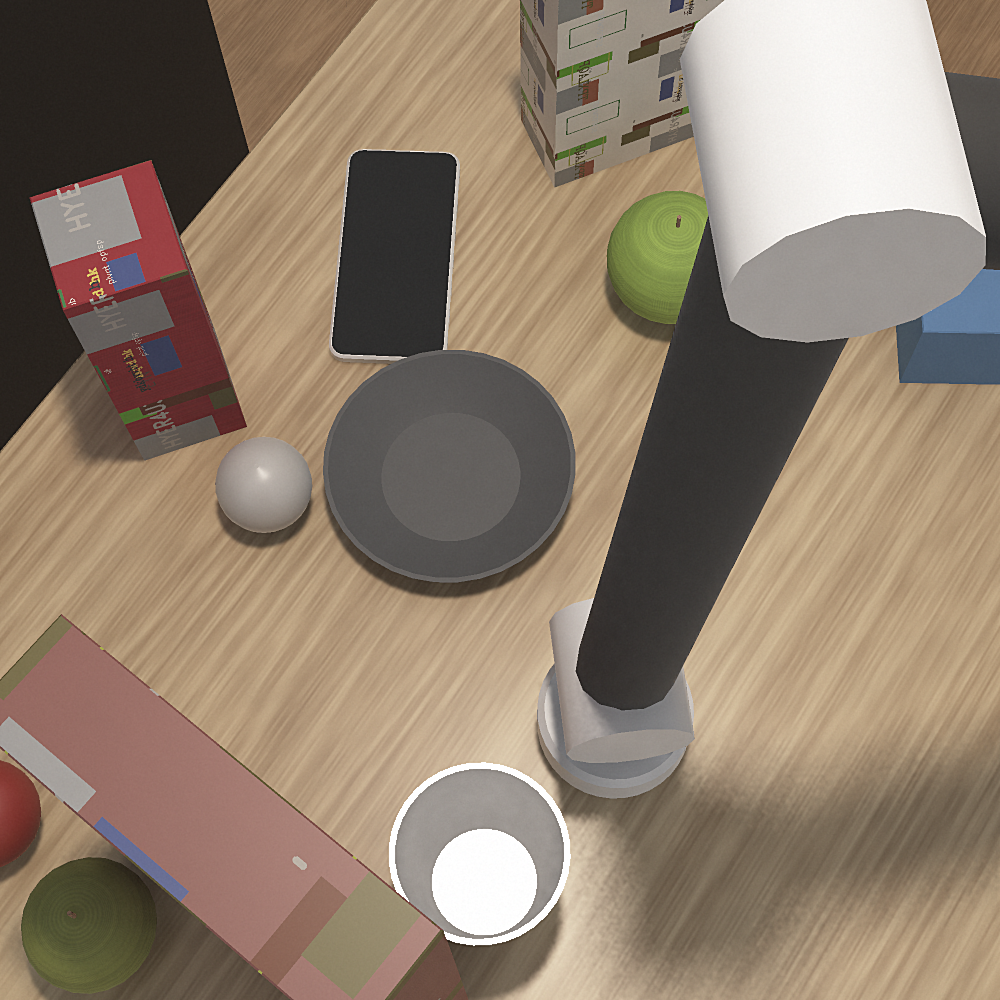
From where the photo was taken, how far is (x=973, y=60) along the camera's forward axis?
200.2cm

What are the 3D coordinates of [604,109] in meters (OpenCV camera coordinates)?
(0.064, -0.241, 1.048)

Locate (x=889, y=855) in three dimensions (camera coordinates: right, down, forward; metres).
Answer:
(0.217, 0.198, 0.945)

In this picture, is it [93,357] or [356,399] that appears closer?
[93,357]

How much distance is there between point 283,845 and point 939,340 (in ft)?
1.745

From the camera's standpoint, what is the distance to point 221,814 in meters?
0.665

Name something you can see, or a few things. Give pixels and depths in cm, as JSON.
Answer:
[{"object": "phone", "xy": [395, 255], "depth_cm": 108.3}, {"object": "box", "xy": [138, 308], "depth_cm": 88.4}]

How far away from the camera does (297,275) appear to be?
108.8 cm

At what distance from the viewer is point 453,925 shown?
3.049ft

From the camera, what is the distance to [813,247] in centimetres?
41.0

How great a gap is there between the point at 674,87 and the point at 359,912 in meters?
0.604

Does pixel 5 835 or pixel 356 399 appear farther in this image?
pixel 356 399

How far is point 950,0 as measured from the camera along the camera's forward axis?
2.034 m

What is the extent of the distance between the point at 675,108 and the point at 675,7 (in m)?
0.105

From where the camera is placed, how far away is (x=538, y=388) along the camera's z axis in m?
1.028

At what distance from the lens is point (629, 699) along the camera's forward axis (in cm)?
83.0

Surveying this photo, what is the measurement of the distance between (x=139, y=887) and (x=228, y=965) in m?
0.071

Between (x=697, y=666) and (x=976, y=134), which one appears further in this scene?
(x=697, y=666)
